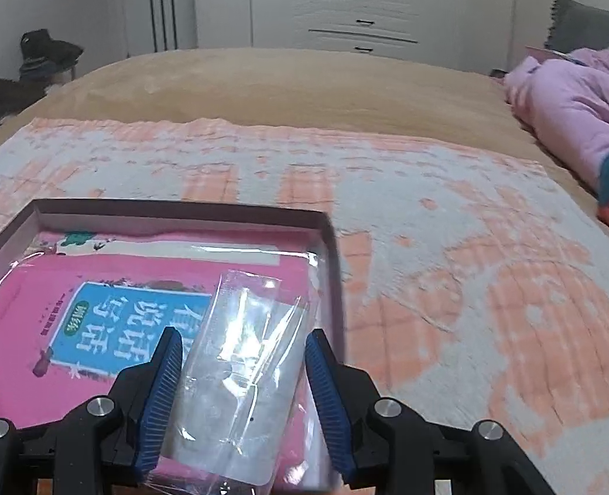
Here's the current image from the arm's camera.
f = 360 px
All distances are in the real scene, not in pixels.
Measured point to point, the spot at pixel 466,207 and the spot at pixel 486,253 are 3.4 inches apart.
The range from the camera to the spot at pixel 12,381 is 7.0 inches.
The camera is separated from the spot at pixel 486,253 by 13.2 inches.
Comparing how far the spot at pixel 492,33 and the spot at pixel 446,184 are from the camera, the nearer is the spot at pixel 446,184.
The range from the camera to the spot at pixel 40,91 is 50.5 inches.
